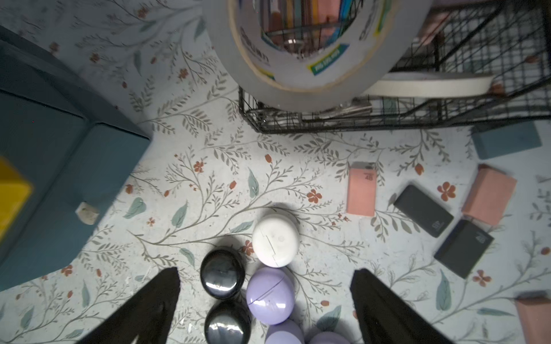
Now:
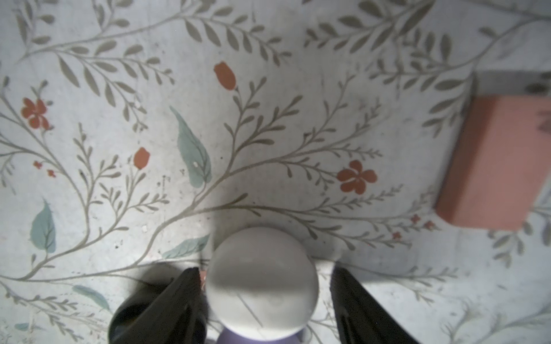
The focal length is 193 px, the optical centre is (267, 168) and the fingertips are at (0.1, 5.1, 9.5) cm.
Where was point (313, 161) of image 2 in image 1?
[297, 189]
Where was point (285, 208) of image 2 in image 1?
[287, 208]
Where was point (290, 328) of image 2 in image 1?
[286, 255]
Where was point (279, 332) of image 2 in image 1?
[281, 257]
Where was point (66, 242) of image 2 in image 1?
[187, 222]
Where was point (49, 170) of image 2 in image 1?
[194, 187]
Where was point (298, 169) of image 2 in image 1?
[292, 192]
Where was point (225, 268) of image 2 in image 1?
[261, 227]
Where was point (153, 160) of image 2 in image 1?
[237, 185]
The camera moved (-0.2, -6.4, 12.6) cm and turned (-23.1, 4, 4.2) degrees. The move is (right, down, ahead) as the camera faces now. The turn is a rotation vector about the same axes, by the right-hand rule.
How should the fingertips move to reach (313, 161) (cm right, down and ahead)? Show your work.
Same point in image 1: (297, 189)
Lens distortion: small, but non-square pixels can throw off triangulation
Estimated depth ≈ 7.9 cm
Right of the camera = (x - centre x) · depth / focal length = (313 - 267) · 7.9 / 193 = 1.9 cm
Down from the camera = (y - centre y) · depth / focal length = (161 - 168) · 7.9 / 193 = -0.3 cm
Offset = (right, down, depth) - fingertips = (1.9, -0.3, 7.9) - (0.1, 5.1, 9.5) = (1.8, -5.4, -1.6) cm
Would the fingertips close on that exact spot? no
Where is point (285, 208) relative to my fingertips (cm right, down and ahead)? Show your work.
Same point in image 1: (287, 208)
Lens distortion: small
With the camera's turn undone = (287, 208) rotated by (23.1, -4, -4.2) degrees = (273, 128)
Disparity in y = 128 - 208 = -80 px
Pixels from centre = 128 - 168 = -40 px
Depth = (focal length · move down - pixels from centre · move ahead) / disparity = (193 · (-6.4) - (-40) · 12.6) / (-80) = (-1235.2 - (-504)) / (-80) = -731.2 / (-80) = 9.1 cm
Right of the camera = (x - centre x) · depth / focal length = (285 - 267) · 9.1 / 193 = 0.8 cm
Down from the camera = (y - centre y) · depth / focal length = (208 - 168) · 9.1 / 193 = 1.9 cm
Offset = (right, down, depth) - fingertips = (0.8, 1.9, 9.1) - (0.1, 5.1, 9.5) = (0.7, -3.2, -0.4) cm
Would the fingertips close on that exact spot? no
